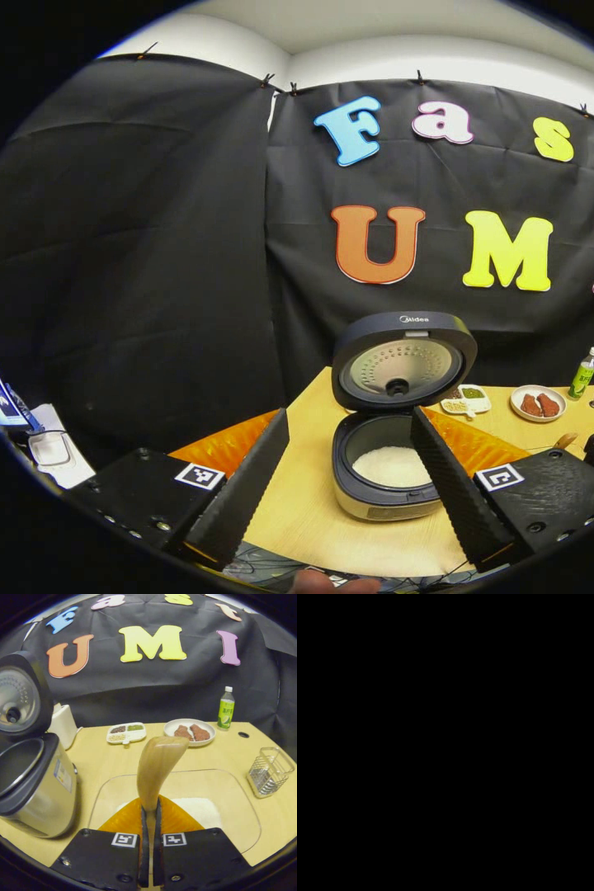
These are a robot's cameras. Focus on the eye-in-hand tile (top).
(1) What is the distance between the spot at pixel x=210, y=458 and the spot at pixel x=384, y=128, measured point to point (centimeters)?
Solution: 106.8 centimeters
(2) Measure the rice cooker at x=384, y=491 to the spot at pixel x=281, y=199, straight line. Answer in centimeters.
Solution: 99.8 centimeters
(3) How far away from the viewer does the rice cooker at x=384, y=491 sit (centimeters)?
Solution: 24.6 centimeters
